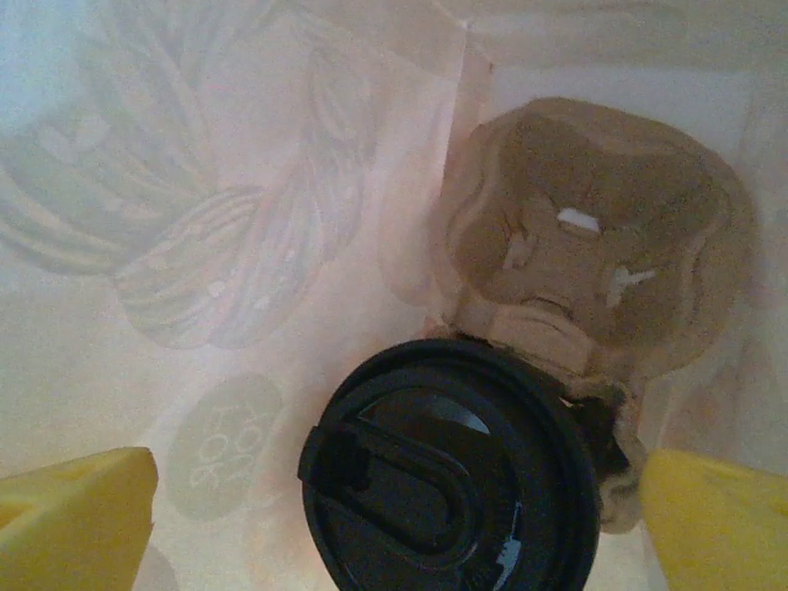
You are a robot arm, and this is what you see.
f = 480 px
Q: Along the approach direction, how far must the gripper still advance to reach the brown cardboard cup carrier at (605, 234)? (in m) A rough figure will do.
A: 0.18
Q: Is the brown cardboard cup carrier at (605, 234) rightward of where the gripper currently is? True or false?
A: True
